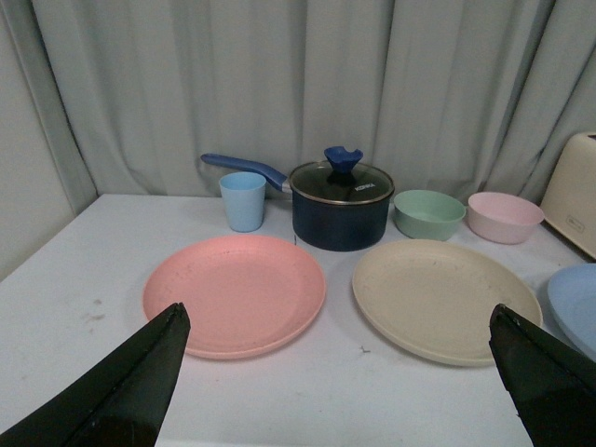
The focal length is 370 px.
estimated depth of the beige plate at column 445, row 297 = 19 in
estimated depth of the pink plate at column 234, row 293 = 19 in
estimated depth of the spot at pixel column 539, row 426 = 3 in
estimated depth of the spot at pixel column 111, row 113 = 25 in
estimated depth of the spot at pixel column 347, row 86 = 23 in
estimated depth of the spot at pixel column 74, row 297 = 19 in
